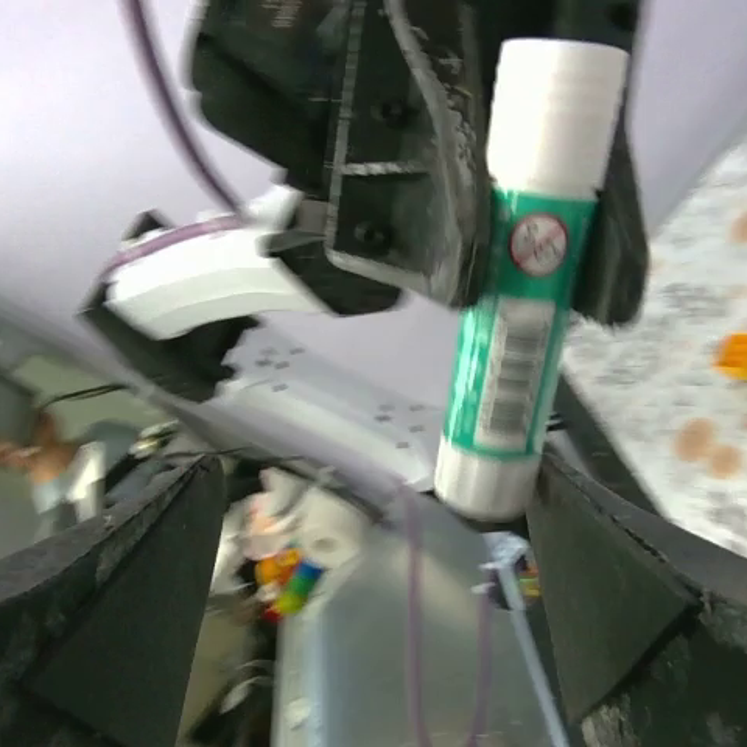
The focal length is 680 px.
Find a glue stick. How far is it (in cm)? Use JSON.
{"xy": [561, 78], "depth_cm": 9.8}
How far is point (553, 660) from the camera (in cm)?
55.1
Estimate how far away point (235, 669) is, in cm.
294.3
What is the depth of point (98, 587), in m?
0.083
